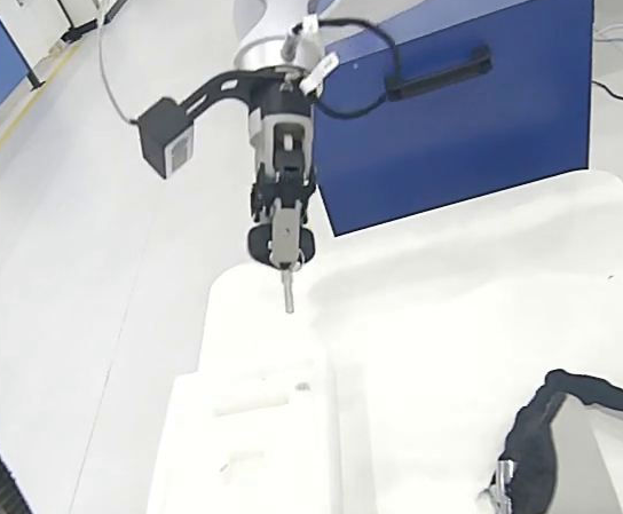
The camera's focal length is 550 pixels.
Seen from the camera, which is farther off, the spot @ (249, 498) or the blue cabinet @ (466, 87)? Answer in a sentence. In this photo, of the spot @ (249, 498) and the blue cabinet @ (466, 87), the more distant one is the blue cabinet.
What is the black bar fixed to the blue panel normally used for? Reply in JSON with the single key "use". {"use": "gripping to pull or move the panel it is fixed to"}
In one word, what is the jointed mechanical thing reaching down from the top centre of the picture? Robot
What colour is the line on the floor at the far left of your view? The line on the floor is yellow.
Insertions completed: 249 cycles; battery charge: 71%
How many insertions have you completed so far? 249 cycles
